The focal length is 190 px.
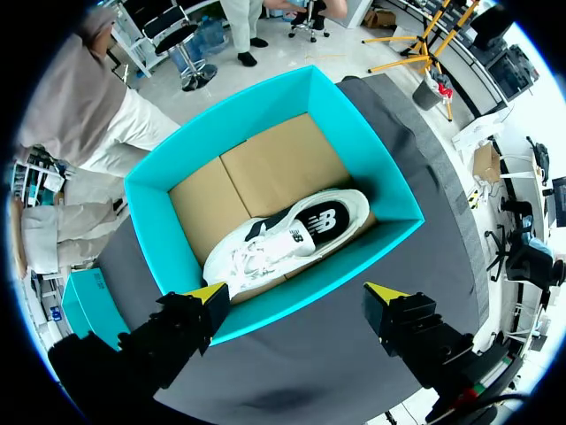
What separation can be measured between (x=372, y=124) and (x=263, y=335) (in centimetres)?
52.9

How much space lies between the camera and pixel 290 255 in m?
0.26

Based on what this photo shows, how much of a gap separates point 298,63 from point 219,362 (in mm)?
1960

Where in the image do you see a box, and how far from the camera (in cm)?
[309, 283], 25.1 cm

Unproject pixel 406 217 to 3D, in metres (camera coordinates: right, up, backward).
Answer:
(0.169, 0.001, -0.253)

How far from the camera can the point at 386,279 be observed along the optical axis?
1.142 feet

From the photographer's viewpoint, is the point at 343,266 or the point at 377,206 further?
the point at 377,206

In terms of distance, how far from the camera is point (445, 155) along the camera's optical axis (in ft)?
1.24

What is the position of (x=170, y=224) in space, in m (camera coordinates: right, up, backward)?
(-0.244, -0.013, -0.298)

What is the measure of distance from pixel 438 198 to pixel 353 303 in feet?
1.07

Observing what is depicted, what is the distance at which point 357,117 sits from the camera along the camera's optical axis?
22.5cm

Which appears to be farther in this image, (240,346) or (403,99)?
(403,99)

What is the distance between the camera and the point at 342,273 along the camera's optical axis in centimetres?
22.2

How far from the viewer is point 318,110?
0.31m

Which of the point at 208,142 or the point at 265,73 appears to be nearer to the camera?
the point at 208,142

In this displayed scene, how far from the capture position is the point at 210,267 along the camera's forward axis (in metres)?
0.28

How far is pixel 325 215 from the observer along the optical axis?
298 mm

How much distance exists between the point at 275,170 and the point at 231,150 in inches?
4.09
